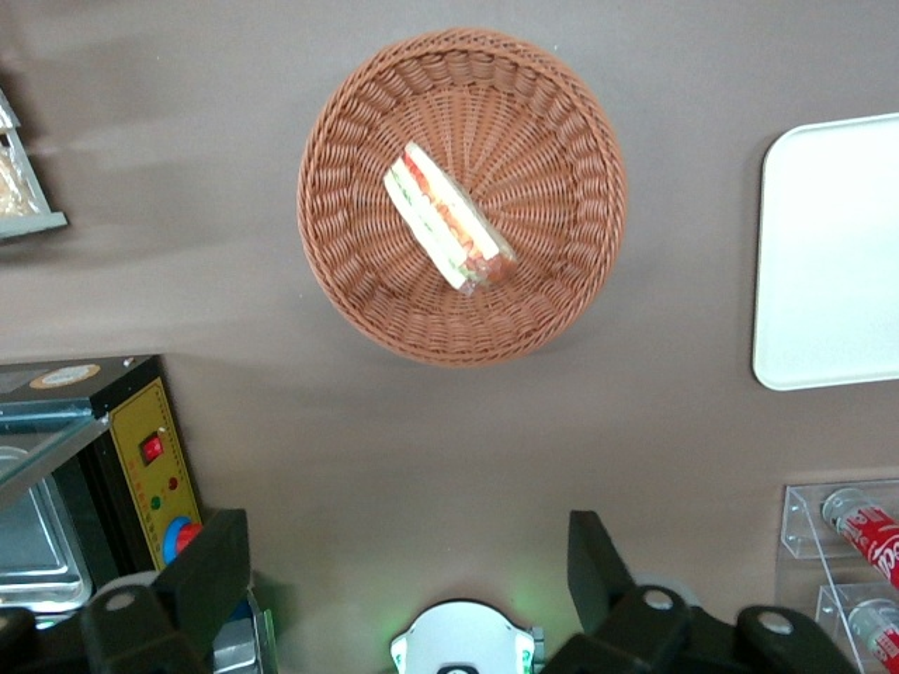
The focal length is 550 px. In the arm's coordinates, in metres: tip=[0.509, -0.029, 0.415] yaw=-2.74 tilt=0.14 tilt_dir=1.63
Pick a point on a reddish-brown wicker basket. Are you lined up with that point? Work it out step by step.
Reddish-brown wicker basket: pixel (353, 281)
Where the gripper would land: (458, 275)
Error right in the picture ≈ -0.101 m
Error up in the picture ≈ 0.000 m
Picture right, in the arm's axes = (cos(yaw), sin(yaw)) = (cos(-2.74), sin(-2.74)) = (-0.920, -0.391)
Picture up, in the arm's axes = (-sin(yaw), cos(yaw)) = (0.391, -0.920)
Move = error right × picture right + error up × picture up = -0.101 × (-0.920, -0.391) + 0.000 × (0.391, -0.920) = (0.093, 0.039) m
Target = tip + move = (0.509, -0.029) + (0.093, 0.039) = (0.602, 0.010) m
Distance to move = √(0.093² + 0.039²) = 0.101 m
Lined up (within 0.02 m)? 0.101 ≥ 0.02, so no
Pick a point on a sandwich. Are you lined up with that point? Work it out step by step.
Sandwich: pixel (447, 216)
Where the gripper would land: (458, 275)
Error right in the picture ≈ -0.005 m
Error up in the picture ≈ 0.066 m
Picture right, in the arm's axes = (cos(yaw), sin(yaw)) = (cos(-2.74), sin(-2.74)) = (-0.920, -0.391)
Picture up, in the arm's axes = (-sin(yaw), cos(yaw)) = (0.391, -0.920)
Move = error right × picture right + error up × picture up = -0.005 × (-0.920, -0.391) + 0.066 × (0.391, -0.920) = (0.030, -0.059) m
Target = tip + move = (0.509, -0.029) + (0.030, -0.059) = (0.539, -0.088) m
Distance to move = √(0.030² + (-0.059)²) = 0.066 m
Lined up (within 0.02 m)? 0.066 ≥ 0.02, so no
